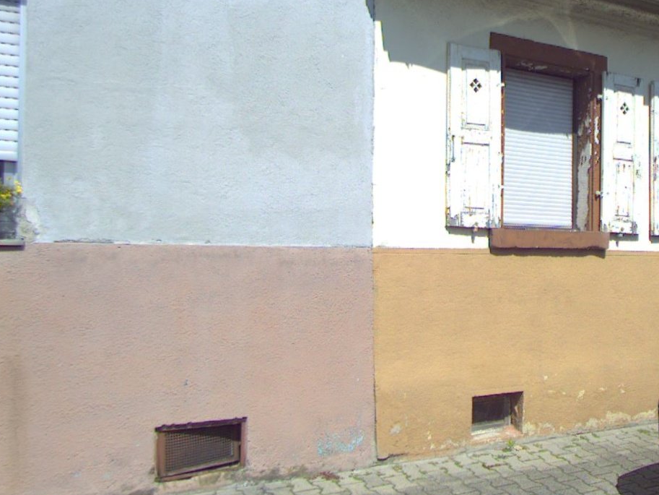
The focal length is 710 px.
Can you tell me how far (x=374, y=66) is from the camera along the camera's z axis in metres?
4.64

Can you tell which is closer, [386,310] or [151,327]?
[151,327]

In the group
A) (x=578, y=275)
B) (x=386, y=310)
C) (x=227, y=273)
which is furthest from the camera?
(x=578, y=275)

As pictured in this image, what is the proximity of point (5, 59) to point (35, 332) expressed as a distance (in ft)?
4.41

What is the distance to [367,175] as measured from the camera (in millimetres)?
4652

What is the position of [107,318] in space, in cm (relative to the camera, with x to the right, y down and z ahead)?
(-116, 36, 409)

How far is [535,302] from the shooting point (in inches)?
200

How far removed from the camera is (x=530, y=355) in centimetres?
504

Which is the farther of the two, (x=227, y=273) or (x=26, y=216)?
(x=227, y=273)

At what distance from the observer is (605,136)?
530cm

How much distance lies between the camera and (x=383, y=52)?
4671 millimetres

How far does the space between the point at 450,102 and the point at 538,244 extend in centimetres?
120

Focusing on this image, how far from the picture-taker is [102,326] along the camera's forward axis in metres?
4.08

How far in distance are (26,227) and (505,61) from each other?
334 centimetres

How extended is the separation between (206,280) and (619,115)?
3.39 meters

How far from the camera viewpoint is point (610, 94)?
17.6 ft

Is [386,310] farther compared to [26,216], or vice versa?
[386,310]

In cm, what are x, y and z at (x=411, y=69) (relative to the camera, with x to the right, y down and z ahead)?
(56, -115, 472)

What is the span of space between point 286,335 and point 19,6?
86.0 inches

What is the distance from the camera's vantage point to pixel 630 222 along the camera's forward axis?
5459 mm

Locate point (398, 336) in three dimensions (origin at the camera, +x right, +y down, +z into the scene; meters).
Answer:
(0.47, 0.57, 4.70)

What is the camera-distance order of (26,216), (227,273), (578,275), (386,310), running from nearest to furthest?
(26,216), (227,273), (386,310), (578,275)

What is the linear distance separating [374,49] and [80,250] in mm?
2100
